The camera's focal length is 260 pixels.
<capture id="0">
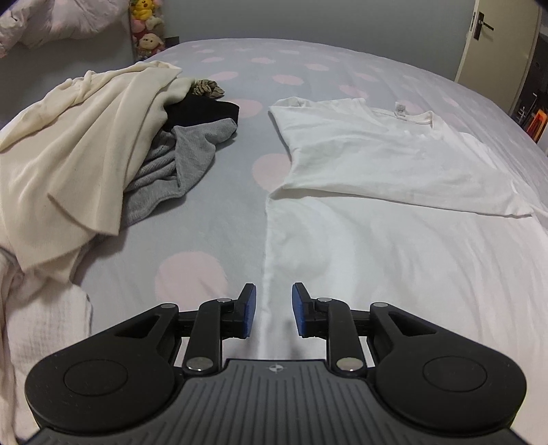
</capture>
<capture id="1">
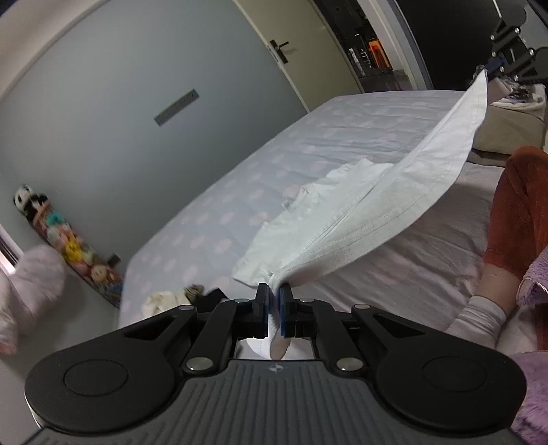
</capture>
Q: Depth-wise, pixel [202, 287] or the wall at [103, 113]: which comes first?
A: Pixel [202, 287]
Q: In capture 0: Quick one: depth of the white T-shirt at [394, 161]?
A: 33 cm
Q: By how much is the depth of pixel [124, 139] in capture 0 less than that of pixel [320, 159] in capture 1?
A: 71 cm
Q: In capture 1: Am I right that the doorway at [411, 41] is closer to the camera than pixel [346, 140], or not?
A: No
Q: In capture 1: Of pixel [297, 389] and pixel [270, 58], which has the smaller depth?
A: Pixel [297, 389]
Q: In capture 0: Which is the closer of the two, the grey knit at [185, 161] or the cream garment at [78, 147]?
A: The cream garment
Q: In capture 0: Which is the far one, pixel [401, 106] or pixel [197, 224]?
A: Pixel [401, 106]
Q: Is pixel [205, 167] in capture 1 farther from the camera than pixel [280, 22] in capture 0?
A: Yes
